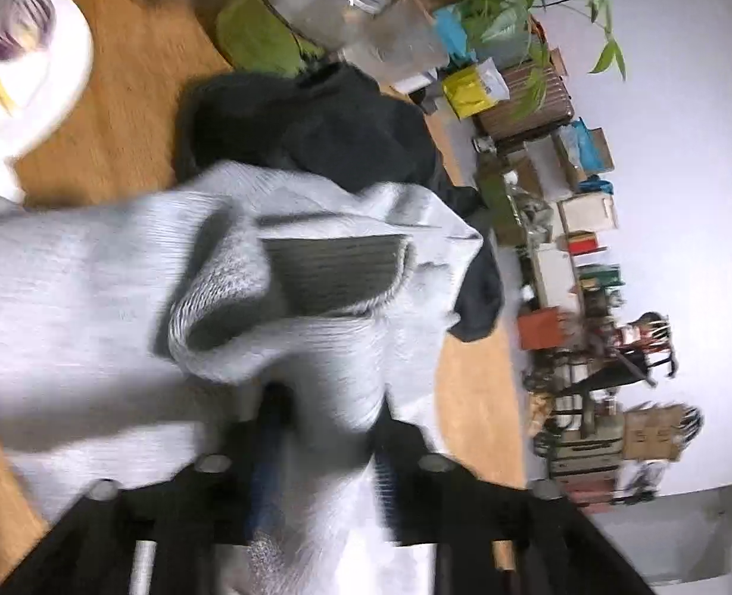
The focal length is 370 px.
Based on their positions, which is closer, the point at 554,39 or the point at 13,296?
the point at 13,296

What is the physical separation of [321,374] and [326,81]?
22.4 cm

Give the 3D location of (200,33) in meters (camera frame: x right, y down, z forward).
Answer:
(-0.122, -0.208, 0.207)

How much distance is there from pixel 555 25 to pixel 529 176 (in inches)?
43.47

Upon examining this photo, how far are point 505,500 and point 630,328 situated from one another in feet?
7.364

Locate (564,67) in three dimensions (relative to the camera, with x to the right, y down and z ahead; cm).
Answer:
(132.9, -145.3, 174.5)

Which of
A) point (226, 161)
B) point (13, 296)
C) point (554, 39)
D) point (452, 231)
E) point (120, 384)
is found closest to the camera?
point (13, 296)

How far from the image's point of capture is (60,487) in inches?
3.66

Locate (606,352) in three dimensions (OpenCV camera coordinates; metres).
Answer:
(1.416, 0.315, 1.787)

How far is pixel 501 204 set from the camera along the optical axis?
190.9cm

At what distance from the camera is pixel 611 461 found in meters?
2.129

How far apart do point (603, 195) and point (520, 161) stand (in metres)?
0.575

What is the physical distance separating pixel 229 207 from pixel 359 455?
0.101 metres

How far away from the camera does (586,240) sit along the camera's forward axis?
1.969 metres

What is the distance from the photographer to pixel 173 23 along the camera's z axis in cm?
18.8

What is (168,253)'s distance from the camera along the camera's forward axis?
0.116m

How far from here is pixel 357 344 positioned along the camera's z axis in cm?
9.7

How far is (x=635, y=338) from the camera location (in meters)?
1.683

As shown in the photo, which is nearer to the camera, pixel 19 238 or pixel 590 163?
pixel 19 238

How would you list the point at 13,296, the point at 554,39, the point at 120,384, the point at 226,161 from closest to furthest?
the point at 13,296, the point at 120,384, the point at 226,161, the point at 554,39

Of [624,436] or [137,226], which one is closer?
[137,226]

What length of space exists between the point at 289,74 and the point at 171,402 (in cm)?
25.0

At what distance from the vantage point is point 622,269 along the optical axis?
79.91 inches
